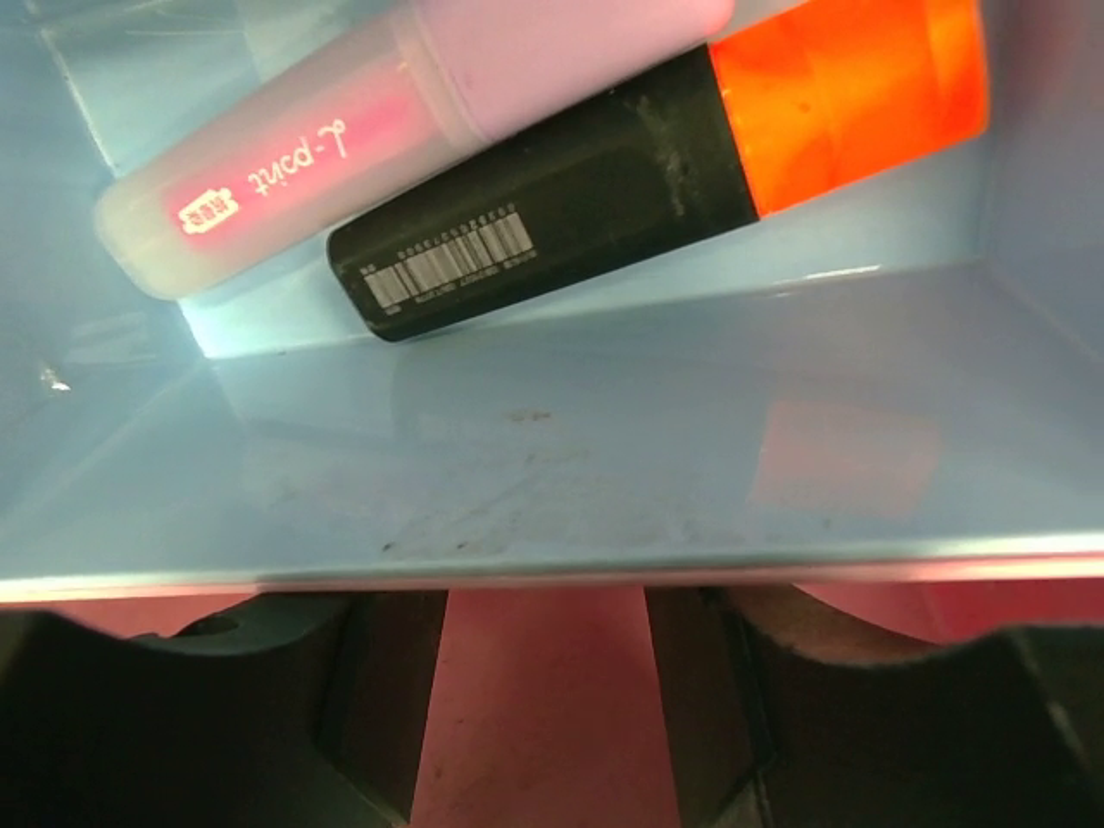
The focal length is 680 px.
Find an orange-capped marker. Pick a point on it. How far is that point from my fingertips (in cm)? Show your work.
Where the fingertips would meet: pixel (545, 507), depth ≈ 14.9 cm
Orange-capped marker: pixel (830, 94), depth ≈ 9.9 cm
Ahead = object depth − fingertip depth = 9.9 − 14.9 = -5.0 cm
Right of the fingertips ≈ 4.3 cm
Down from the fingertips ≈ -6.8 cm
Distance = √(ahead² + right² + down²) = √((-5.0)² + 4.3² + (-6.8)²) = 9.5 cm
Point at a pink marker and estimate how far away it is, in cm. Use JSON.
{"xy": [351, 142], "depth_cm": 10.6}
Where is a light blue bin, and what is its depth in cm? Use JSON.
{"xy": [853, 387], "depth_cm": 9.9}
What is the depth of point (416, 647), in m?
0.11
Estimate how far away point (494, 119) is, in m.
0.10
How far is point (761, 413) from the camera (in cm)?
9.8
